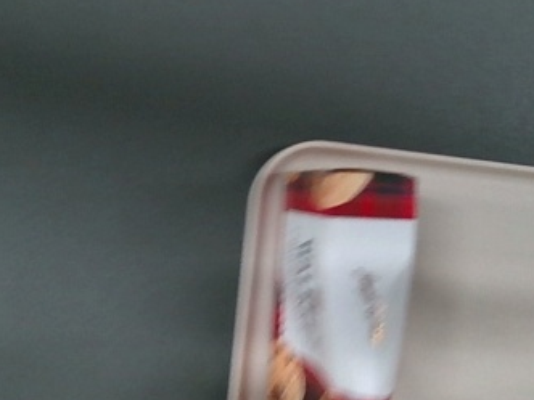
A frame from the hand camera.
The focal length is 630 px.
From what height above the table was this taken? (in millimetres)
about 331 mm
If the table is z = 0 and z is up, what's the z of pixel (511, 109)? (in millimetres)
about 0 mm
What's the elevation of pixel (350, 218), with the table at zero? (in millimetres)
about 81 mm
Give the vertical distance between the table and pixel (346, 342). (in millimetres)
about 84 mm
